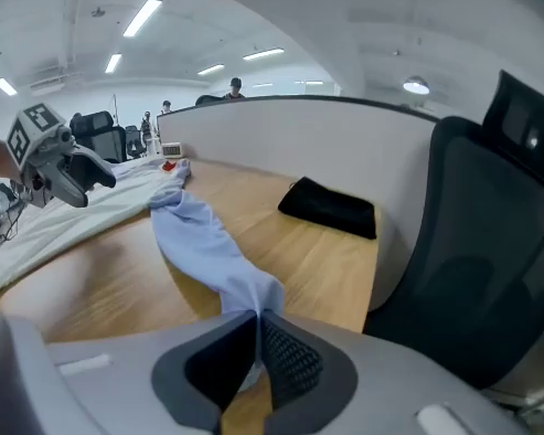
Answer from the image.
Prompt: What is the distance between the point at [168, 230] and the point at [254, 385], measured point to point, in m? Digits only.
Response: 0.220

Prompt: The point at [268, 168] is how far from the point at [162, 295], in m? Digits only.
Response: 0.521

Prompt: Depth estimate for the point at [162, 295], please. Use m. Digits only.
Response: 0.144

Prompt: Is it the case that the point at [168, 230] is closer to the camera than the point at [308, 333]?
Response: no

Prompt: From where the camera stands, is the point at [254, 385] or the point at [298, 198] closer?
Response: point at [254, 385]

Prompt: what depth is the point at [313, 241] at
Use m. Digits only.
Response: 0.253

